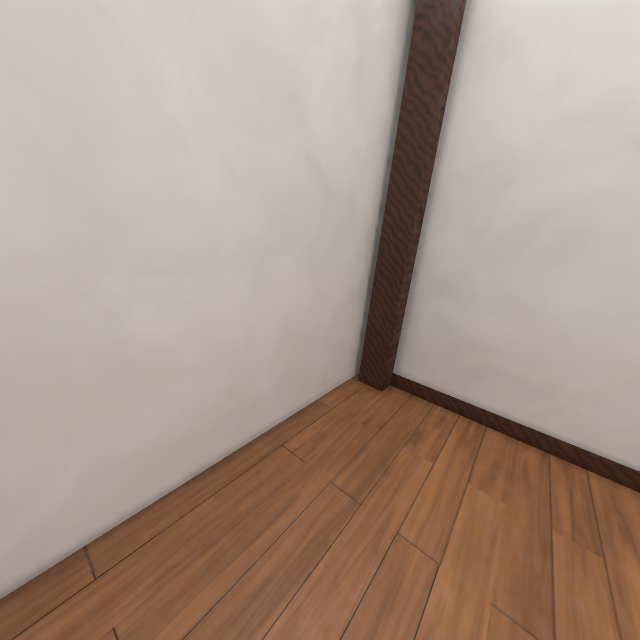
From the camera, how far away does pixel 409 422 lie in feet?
4.522

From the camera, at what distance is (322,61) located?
930 millimetres

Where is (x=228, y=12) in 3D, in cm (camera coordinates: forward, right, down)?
(67.1, -22.7, -76.1)

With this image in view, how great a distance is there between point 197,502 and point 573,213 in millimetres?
1749

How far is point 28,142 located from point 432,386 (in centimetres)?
174.0

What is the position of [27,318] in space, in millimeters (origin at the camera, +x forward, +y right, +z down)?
(538, -580, -3)

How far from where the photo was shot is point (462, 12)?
1.162 metres

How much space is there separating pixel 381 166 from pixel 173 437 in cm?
149.2

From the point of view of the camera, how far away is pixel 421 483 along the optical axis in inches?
40.69

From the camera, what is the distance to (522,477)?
1.108 m

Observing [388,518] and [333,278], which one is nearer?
[388,518]

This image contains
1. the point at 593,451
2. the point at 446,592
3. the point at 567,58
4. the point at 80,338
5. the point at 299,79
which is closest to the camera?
the point at 80,338

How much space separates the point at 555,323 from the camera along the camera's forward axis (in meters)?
1.175

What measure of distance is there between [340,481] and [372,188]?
1333 mm

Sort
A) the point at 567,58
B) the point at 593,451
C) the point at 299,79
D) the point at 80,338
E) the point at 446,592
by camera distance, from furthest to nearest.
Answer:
1. the point at 593,451
2. the point at 567,58
3. the point at 299,79
4. the point at 446,592
5. the point at 80,338

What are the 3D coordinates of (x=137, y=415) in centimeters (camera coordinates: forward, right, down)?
(75.5, -50.9, 26.6)

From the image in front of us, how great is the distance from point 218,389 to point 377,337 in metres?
0.951

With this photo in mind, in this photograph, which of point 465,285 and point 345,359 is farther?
point 345,359

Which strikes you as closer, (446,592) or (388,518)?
(446,592)

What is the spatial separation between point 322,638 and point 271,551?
0.723 ft

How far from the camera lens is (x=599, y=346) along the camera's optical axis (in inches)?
43.37

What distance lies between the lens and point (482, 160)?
1233mm

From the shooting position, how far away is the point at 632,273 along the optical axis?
1011 millimetres
